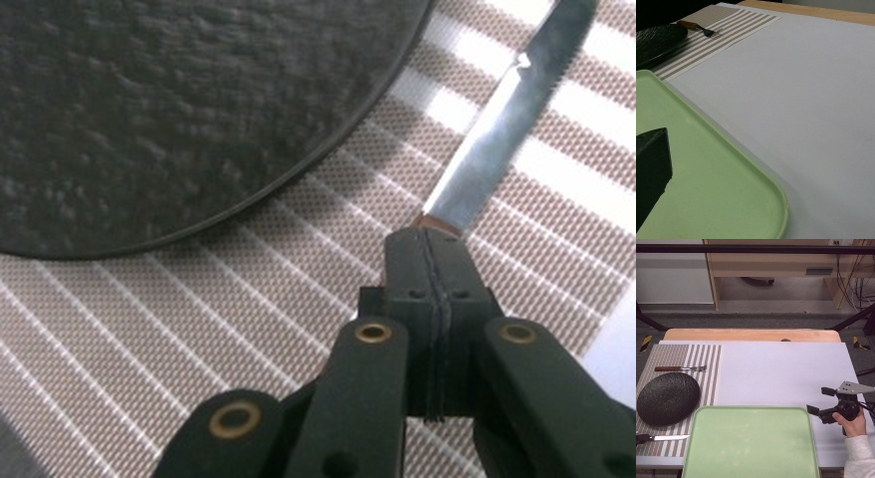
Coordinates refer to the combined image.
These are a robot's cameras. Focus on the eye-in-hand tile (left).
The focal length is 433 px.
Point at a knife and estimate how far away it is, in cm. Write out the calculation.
Location: (503, 120)
Edges: (492, 95), (536, 122)
Size in pixels = sqrt((536 - 492)^2 + (122 - 95)^2) = 52 px
True size ≈ 1.6 cm
Depth = focal length * true size / size in pixels = 433 * 1.6 / 52 = 13.3 cm
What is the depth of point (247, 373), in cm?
12.7
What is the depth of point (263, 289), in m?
0.131
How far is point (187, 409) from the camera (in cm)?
12.6
